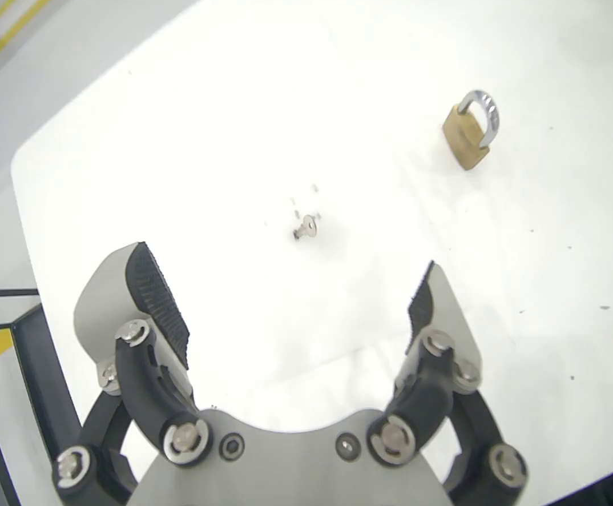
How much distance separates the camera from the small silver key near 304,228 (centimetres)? Estimated at 24.7cm.
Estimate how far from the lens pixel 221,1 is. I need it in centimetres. Its depth is about 29.6cm.
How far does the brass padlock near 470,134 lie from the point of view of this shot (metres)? Somewhere near 0.208m.
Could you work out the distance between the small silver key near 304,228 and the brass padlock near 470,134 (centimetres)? Just about 15.0cm.
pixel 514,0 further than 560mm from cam No
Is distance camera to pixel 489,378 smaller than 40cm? Yes
